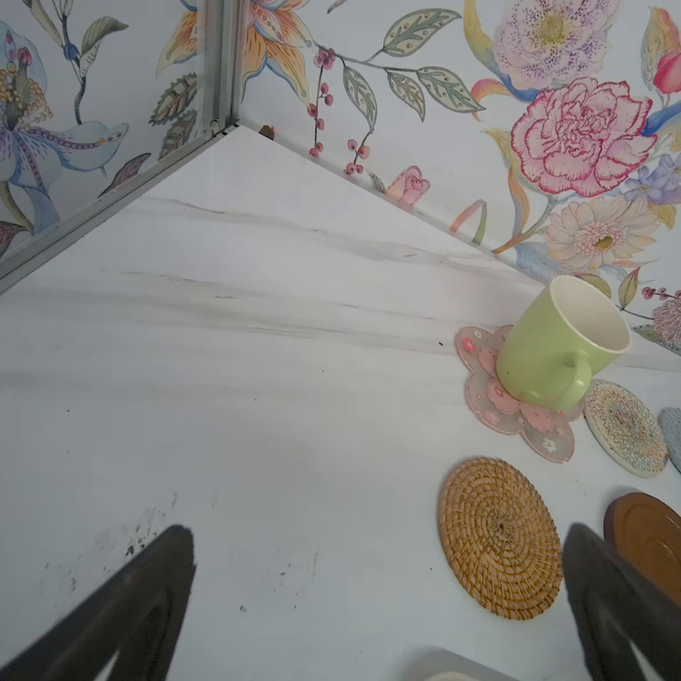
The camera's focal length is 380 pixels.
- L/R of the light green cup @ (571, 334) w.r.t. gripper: right
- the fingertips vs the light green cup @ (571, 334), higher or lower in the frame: lower
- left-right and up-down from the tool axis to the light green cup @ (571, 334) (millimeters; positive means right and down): (158, 53)
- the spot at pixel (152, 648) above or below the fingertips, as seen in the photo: below
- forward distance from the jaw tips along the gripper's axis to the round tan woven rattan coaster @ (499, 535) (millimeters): 134
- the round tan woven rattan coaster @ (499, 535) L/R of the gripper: right
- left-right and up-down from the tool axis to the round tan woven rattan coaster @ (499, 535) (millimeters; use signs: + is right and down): (95, 174)
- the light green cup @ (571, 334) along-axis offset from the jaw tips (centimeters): 21.1
